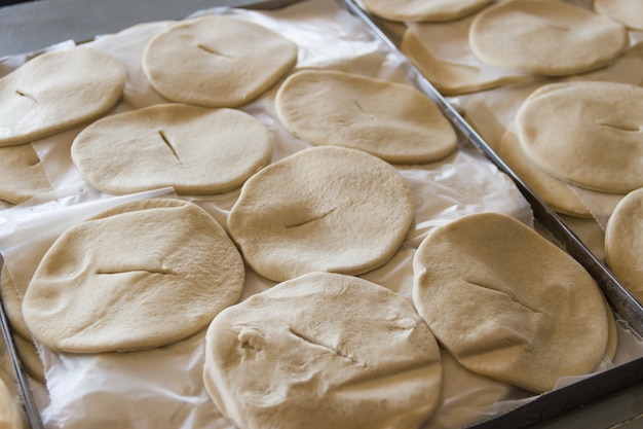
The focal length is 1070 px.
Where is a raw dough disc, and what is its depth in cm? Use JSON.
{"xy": [134, 279], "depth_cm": 71.9}
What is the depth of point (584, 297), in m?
0.742
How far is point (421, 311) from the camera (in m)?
0.713
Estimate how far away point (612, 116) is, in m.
0.890
